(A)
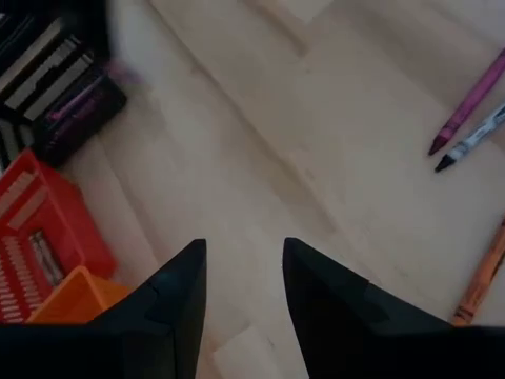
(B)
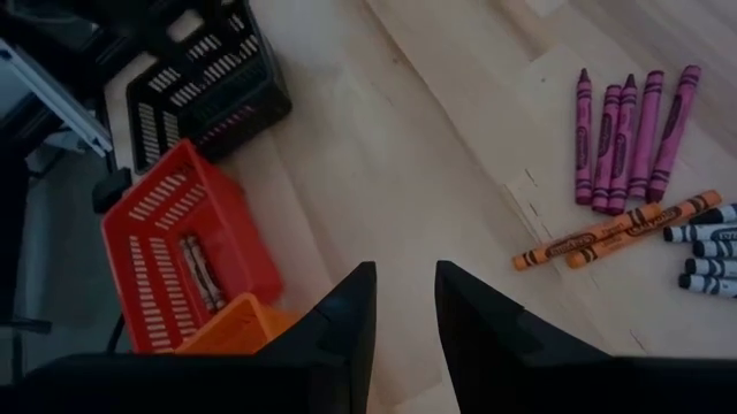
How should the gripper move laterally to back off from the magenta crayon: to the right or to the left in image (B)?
left
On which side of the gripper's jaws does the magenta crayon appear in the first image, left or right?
right
